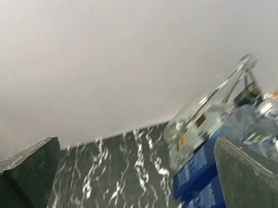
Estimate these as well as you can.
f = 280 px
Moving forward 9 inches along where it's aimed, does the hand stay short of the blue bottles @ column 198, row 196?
No
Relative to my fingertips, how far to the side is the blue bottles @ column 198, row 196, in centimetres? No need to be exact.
Probably 12 centimetres right.
